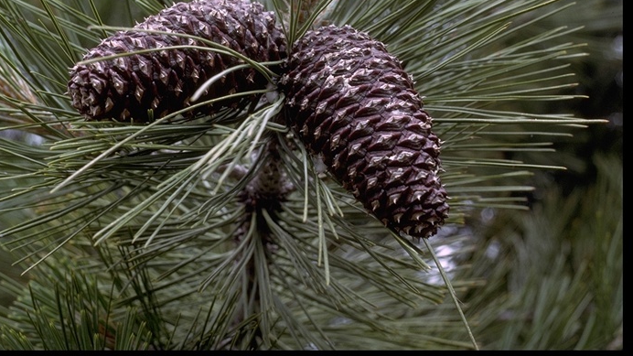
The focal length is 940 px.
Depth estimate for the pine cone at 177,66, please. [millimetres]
Approximately 427 millimetres.
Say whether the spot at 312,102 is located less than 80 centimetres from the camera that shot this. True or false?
True.
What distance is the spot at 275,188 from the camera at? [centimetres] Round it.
Approximately 52 centimetres.
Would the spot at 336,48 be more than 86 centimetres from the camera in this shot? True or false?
False.
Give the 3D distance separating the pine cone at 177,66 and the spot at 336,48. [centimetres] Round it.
Approximately 8 centimetres.
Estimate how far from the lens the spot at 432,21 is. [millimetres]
Approximately 496 millimetres.
